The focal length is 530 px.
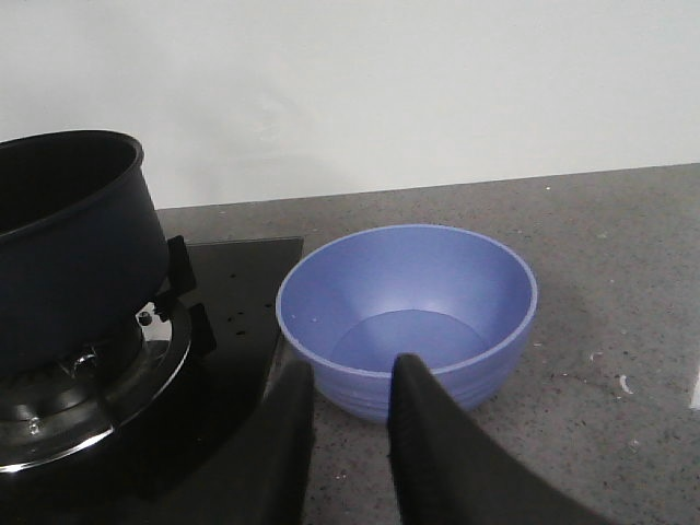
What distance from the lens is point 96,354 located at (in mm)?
312

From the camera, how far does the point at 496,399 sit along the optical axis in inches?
12.81

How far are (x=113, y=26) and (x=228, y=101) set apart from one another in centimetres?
12.3

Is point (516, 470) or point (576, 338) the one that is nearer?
point (516, 470)

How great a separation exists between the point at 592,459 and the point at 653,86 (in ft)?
1.31

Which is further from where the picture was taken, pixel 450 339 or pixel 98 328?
pixel 450 339

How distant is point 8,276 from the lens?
268 millimetres

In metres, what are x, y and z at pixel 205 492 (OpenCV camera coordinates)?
(-0.019, 0.030, 0.068)

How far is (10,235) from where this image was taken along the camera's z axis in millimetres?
261

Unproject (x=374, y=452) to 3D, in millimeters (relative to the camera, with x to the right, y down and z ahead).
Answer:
(11, 113, 303)

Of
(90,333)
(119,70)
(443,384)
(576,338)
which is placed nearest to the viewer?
(443,384)

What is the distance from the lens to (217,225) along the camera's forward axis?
1.870ft

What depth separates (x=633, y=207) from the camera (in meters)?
0.50

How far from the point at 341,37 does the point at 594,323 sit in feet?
1.15

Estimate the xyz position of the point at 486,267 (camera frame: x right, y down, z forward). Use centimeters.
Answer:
(8.7, 1.1, 35.5)

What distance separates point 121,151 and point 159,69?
20.6 centimetres

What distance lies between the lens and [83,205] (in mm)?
283

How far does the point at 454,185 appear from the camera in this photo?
0.58 m

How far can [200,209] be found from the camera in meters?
0.61

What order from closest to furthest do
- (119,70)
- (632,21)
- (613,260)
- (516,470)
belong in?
1. (516,470)
2. (613,260)
3. (632,21)
4. (119,70)

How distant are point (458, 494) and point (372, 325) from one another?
0.32 m

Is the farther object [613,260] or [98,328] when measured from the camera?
[613,260]

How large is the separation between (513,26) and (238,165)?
31.4 cm
